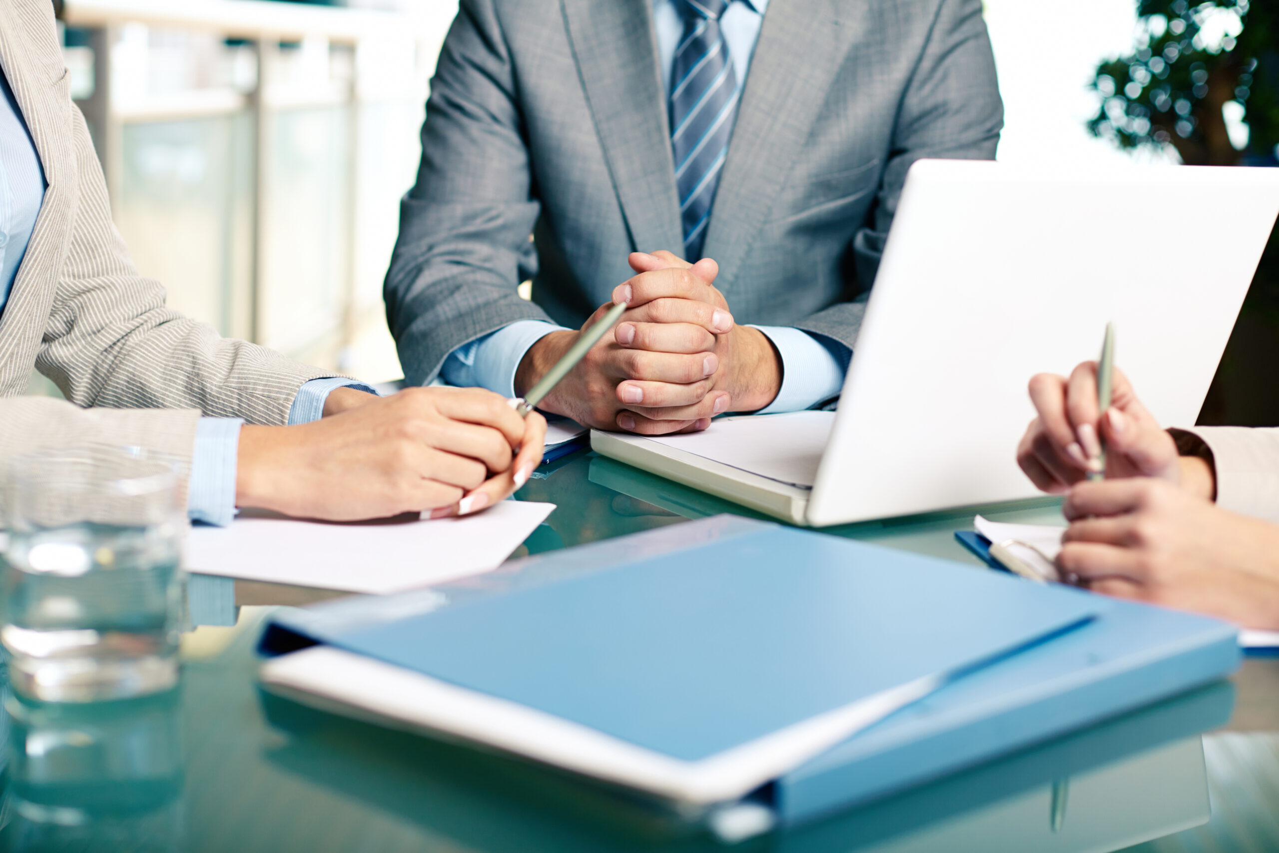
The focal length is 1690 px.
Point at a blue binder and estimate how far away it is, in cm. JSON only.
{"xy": [784, 647], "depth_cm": 70.0}
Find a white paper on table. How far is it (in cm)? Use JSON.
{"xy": [362, 549], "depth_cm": 87.8}
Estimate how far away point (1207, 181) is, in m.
0.937
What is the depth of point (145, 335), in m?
1.167
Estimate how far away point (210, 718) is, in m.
0.704
